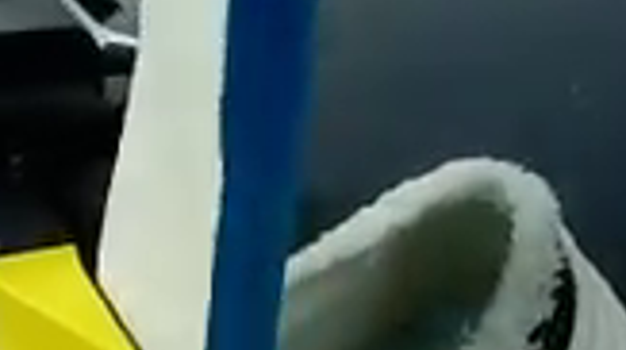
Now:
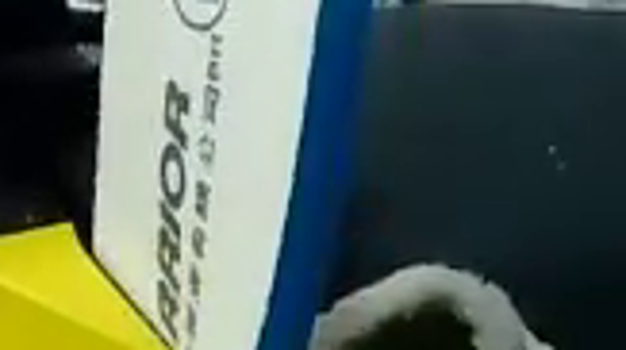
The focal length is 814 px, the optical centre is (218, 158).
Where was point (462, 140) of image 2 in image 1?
[493, 80]
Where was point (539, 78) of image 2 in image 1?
[567, 28]
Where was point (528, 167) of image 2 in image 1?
[553, 101]
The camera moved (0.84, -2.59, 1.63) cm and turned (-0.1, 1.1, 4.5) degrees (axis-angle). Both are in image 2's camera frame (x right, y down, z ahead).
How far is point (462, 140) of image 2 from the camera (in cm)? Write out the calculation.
In image 1: (493, 80)
Lens distortion: too large to triangulate
Depth ≈ 22.8 cm
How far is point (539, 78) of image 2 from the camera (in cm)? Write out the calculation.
In image 1: (567, 28)
Lens distortion: too large to triangulate
Depth ≈ 21.9 cm
